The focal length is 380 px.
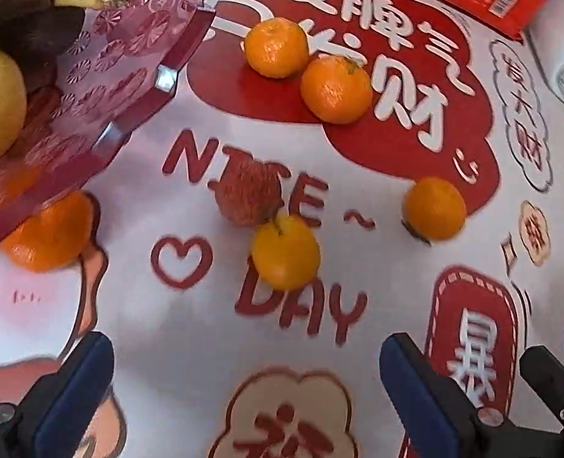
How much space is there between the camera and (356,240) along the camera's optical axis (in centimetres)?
21.5

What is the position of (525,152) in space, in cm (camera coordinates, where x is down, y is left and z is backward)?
(-7.5, -24.1, -30.9)

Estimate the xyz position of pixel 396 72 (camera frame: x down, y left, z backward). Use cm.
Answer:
(-12.6, -9.6, -27.8)

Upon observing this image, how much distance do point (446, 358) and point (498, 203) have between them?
13.6 centimetres

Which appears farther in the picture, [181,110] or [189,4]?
[181,110]

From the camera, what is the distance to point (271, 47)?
209 mm

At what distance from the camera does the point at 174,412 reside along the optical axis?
0.513 feet

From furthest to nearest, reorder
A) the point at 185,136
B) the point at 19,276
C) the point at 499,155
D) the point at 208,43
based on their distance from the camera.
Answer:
the point at 499,155 → the point at 208,43 → the point at 185,136 → the point at 19,276

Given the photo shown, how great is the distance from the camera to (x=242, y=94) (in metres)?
0.224

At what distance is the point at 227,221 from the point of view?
19.4cm

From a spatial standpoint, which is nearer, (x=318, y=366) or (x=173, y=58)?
(x=173, y=58)

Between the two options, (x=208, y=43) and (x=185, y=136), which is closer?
(x=185, y=136)

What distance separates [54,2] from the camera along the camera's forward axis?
0.136m

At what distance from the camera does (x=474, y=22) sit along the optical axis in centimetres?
37.2

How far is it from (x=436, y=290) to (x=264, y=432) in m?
0.134

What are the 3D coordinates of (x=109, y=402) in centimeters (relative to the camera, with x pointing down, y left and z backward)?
(8.1, 7.9, -14.8)

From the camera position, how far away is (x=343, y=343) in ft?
0.632

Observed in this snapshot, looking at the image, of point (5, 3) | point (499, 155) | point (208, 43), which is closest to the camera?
point (5, 3)

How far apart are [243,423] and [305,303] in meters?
0.069

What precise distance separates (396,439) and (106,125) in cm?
21.4

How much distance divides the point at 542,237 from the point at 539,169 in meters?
0.077

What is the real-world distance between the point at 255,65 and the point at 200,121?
5.1 centimetres

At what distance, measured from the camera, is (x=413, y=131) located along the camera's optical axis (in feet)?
0.854
